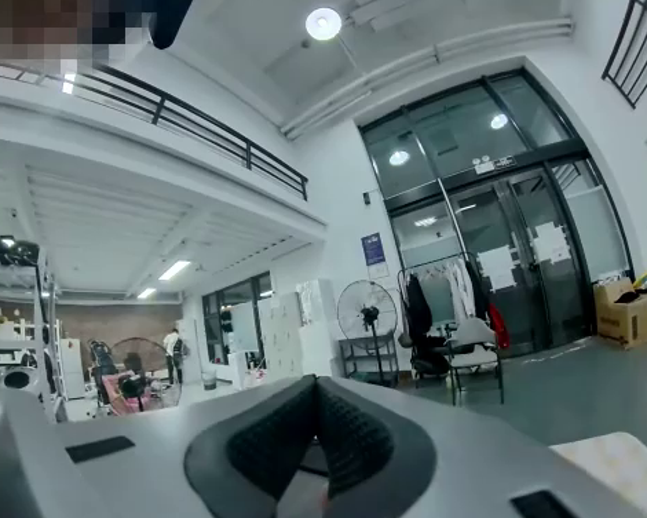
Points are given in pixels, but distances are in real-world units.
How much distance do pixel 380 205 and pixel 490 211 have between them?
6.011 feet

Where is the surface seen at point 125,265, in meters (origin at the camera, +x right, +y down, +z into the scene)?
(-4.342, 0.073, 3.510)

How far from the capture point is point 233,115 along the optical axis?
311.8cm

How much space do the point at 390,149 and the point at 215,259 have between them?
445.3 cm

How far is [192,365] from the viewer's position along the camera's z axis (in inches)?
216.01

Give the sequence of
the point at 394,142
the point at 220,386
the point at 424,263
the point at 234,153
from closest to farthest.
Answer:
the point at 234,153
the point at 424,263
the point at 394,142
the point at 220,386

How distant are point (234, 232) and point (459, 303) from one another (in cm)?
360.3

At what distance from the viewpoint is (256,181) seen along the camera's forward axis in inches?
96.61

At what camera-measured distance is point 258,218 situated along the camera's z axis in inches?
103.30

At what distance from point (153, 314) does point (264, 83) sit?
7358mm

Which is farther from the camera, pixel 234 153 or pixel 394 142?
pixel 394 142

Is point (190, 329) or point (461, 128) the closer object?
point (461, 128)

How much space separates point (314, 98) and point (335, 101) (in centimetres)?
111.2

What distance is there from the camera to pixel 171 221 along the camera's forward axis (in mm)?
2645

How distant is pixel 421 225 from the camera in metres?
3.384

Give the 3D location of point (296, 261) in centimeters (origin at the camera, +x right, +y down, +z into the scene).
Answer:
(-53.6, 4.0, 413.3)

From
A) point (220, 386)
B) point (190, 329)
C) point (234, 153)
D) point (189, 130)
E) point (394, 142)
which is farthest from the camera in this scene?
point (190, 329)

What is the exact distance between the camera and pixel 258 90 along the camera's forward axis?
12.161ft

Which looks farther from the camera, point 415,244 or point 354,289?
point 415,244

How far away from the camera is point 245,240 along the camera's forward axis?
387.0 centimetres

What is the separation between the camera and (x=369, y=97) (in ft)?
12.281

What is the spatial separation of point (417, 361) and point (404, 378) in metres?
0.589

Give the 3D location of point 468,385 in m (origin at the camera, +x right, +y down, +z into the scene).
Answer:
(1.880, 1.578, 2.096)
